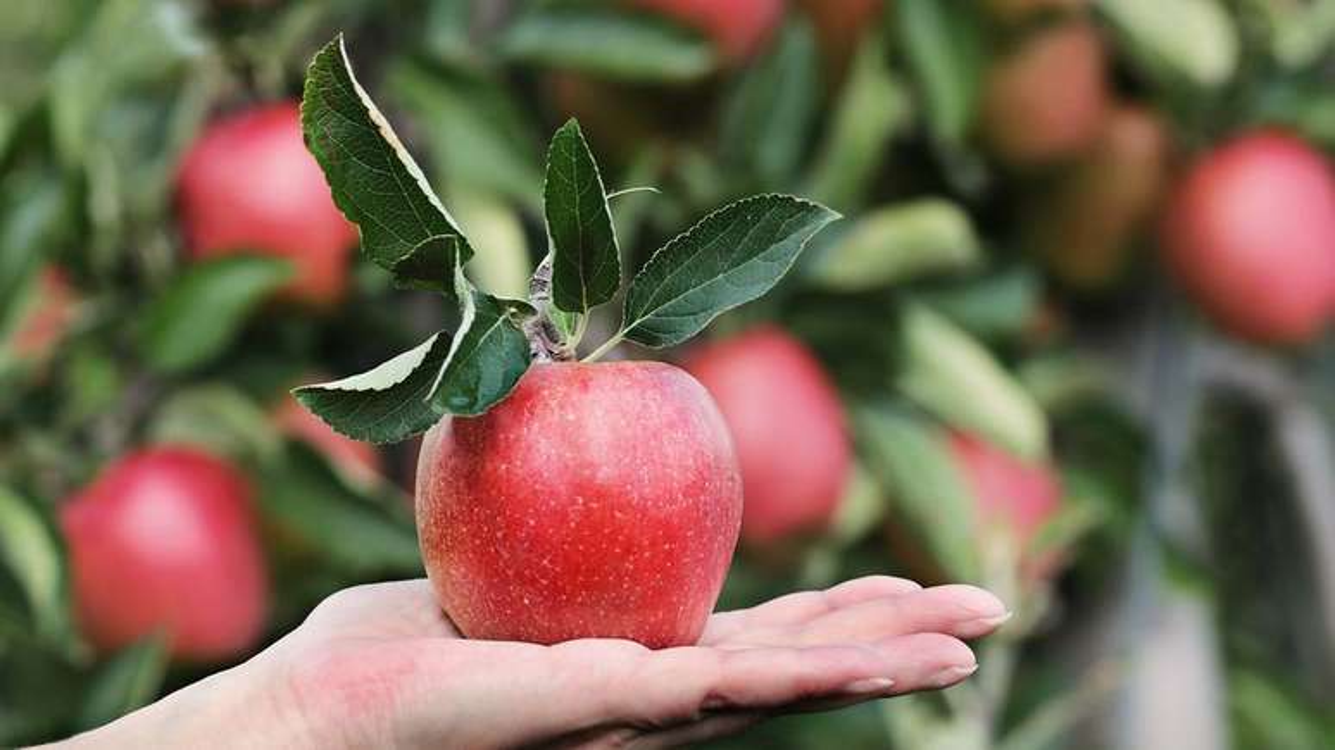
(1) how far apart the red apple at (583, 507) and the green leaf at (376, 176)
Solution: 9.3 cm.
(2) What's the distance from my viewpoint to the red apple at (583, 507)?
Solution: 77.5 cm.
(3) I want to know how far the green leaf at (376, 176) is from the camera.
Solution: 74.9 cm.
